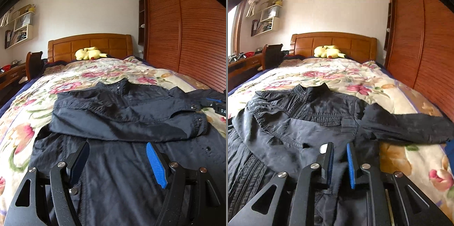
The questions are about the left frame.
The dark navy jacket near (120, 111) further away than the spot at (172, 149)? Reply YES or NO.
YES
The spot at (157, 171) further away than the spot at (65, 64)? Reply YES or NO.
NO
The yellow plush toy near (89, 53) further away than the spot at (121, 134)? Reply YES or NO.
YES
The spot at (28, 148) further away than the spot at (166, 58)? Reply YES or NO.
NO
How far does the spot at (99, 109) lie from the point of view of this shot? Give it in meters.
0.298
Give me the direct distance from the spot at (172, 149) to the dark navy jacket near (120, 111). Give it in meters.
0.183
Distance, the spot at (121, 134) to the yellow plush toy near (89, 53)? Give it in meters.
1.437
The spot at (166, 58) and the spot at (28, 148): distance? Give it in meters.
1.384
